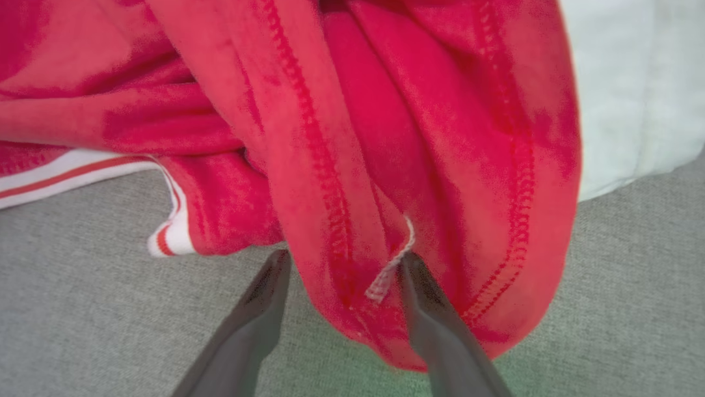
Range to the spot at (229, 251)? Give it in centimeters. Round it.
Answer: around 11 cm
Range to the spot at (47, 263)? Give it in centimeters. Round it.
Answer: around 13 cm
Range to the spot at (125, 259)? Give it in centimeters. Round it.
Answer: around 13 cm
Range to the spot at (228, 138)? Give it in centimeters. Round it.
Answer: around 11 cm
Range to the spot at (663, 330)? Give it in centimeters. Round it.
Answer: around 12 cm
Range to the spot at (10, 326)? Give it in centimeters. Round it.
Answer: around 12 cm
